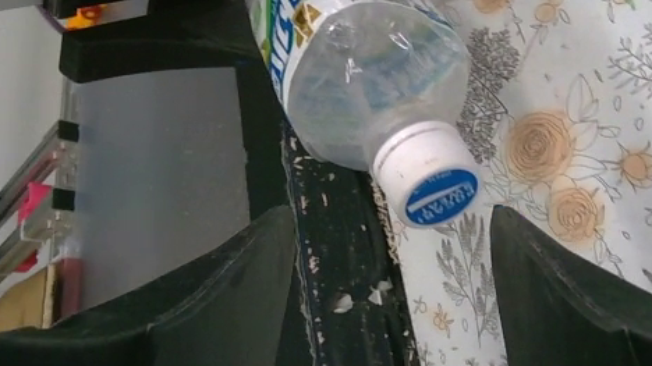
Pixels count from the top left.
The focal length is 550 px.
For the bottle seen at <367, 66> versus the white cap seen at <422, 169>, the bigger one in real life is the bottle.
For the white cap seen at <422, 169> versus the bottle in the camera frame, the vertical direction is down.
